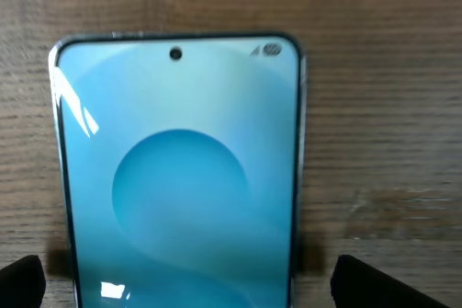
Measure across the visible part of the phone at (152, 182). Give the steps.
True size ≈ 7.5 cm
Opposite edges: (62, 182), (299, 182)
Apparent size = 299 - 62 = 237 px
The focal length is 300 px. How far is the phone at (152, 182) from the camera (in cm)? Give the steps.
Distance = focal length · true size / apparent size = 300 · 7.5 / 237 = 9.5 cm
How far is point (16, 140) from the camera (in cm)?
9.3
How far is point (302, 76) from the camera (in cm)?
9.0
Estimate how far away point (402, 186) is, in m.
0.096
